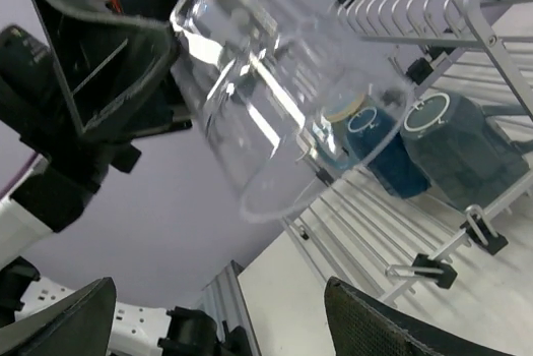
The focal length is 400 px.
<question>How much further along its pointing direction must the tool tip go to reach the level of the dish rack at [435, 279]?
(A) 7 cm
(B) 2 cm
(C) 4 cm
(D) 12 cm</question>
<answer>D</answer>
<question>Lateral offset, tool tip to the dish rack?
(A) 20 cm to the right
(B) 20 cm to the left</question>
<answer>A</answer>
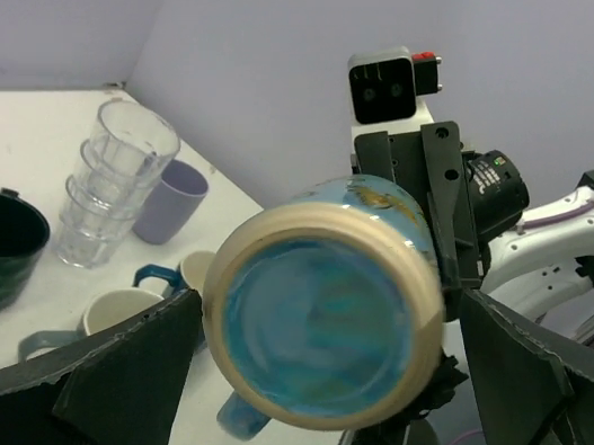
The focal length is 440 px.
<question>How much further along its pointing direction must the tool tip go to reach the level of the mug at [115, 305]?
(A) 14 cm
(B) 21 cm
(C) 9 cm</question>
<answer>A</answer>
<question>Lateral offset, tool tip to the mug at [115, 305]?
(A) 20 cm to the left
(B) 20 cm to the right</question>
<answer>A</answer>
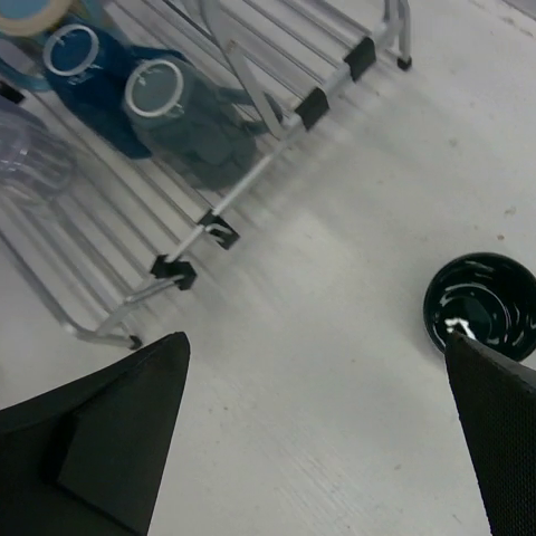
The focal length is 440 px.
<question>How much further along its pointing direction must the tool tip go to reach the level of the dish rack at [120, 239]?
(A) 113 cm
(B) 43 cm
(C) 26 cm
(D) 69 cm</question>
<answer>C</answer>
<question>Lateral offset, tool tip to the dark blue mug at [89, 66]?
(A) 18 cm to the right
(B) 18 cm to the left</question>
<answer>B</answer>
